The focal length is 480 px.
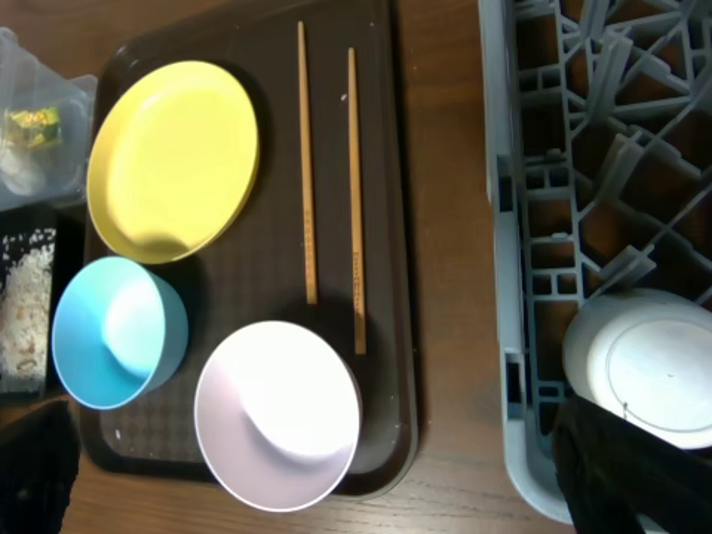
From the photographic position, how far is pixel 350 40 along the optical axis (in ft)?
1.26

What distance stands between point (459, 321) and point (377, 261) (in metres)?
0.07

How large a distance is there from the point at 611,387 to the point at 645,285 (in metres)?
0.11

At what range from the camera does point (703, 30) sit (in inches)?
11.66

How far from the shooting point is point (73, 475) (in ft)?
0.30

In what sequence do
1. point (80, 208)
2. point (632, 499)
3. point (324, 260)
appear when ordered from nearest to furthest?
point (632, 499), point (324, 260), point (80, 208)

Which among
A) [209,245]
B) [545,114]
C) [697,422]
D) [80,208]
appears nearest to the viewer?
[697,422]

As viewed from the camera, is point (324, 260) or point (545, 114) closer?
point (545, 114)

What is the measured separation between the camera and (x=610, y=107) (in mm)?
297

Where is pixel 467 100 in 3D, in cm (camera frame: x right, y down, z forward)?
(7.8, -11.9, 35.0)

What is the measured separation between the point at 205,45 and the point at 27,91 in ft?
0.54

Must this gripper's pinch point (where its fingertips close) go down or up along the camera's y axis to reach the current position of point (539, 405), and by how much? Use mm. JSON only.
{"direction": "down", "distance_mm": 47}

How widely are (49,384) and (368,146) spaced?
13.27 inches

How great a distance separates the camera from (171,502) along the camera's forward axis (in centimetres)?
37.4

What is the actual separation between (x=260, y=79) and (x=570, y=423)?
387 millimetres

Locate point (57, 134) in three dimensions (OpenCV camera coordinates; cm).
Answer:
(-28.7, -12.8, 43.2)

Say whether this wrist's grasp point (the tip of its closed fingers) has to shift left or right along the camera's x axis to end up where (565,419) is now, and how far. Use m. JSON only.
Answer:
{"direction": "right", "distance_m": 0.050}

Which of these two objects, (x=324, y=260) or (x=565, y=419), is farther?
(x=324, y=260)

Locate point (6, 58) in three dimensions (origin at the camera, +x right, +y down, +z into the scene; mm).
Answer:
(-297, -178, 376)

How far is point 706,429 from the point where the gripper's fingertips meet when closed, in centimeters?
17.4

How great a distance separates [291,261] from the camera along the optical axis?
0.37m

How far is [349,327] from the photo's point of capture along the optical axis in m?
0.35

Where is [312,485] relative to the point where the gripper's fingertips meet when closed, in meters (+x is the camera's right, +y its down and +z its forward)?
(-0.019, 0.108, 0.217)

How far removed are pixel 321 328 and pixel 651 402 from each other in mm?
209

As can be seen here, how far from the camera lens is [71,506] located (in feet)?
1.32

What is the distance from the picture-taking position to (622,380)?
20.6cm

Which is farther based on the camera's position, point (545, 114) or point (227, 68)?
point (227, 68)
